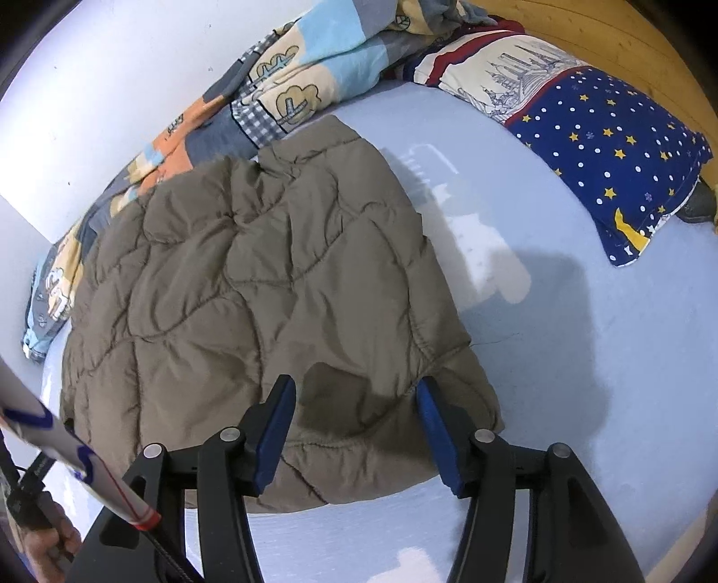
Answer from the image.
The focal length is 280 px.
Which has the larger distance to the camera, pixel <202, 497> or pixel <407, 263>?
Pixel <407, 263>.
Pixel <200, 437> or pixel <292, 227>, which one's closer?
Pixel <200, 437>.
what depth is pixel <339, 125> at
0.223 m.
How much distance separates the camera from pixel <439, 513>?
0.144 m.
